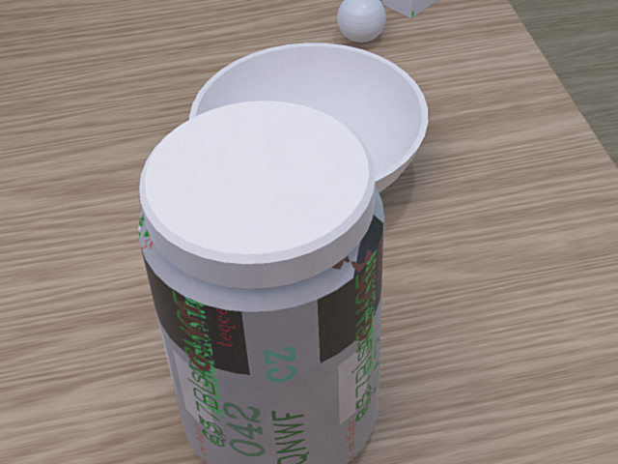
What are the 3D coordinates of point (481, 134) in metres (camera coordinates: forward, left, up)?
(0.514, -0.092, 0.052)

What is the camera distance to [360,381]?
344 mm

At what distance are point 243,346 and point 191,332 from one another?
1.8 centimetres

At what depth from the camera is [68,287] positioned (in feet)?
1.474

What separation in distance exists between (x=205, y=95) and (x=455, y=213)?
0.454 ft

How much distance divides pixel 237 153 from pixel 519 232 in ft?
0.655

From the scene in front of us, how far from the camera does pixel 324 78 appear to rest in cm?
51.6

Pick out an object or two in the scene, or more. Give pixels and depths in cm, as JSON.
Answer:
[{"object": "jar", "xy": [266, 281], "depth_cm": 28.5}]

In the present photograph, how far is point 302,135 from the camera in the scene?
315 millimetres

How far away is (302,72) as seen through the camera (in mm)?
516

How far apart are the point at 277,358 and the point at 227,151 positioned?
0.224 ft

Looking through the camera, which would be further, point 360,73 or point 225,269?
point 360,73

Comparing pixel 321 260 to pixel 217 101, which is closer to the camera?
pixel 321 260

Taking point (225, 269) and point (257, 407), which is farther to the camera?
point (257, 407)

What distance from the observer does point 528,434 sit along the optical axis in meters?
0.387

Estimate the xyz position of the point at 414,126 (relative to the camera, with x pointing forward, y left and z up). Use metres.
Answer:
(0.476, -0.052, 0.052)

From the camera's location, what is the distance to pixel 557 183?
1.596 feet

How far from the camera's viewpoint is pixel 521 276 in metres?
0.444
